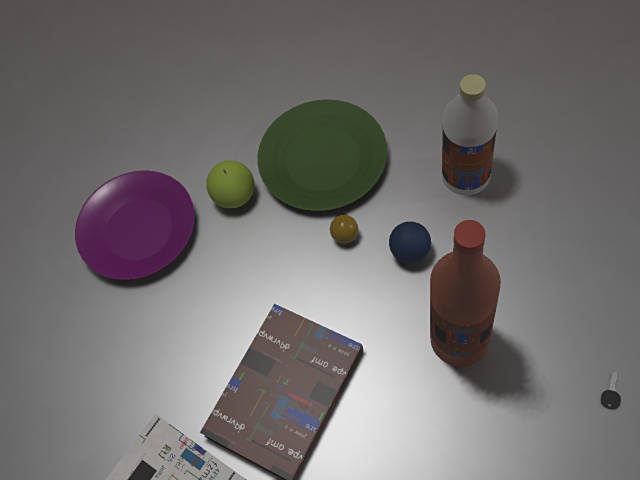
Camera-to-plate at (322, 155) range? [m] -> 1.186 meters
distance from camera to the book at (283, 392)? [m] -> 1.012 meters
I'd like the distance from the camera to the bottle at (463, 298). [m] -> 0.844 meters
From this vantage point, how far off is the point at (116, 34)? [m] -> 1.349 meters
So how far away from us is the point at (426, 111) in this picture? [m] -> 1.203 meters
